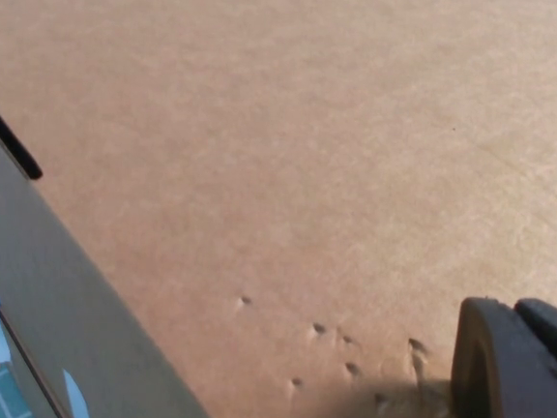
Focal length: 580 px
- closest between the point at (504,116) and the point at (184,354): The point at (184,354)
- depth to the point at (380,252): 13.7 cm
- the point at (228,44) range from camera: 18.8 cm
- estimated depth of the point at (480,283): 13.4 cm
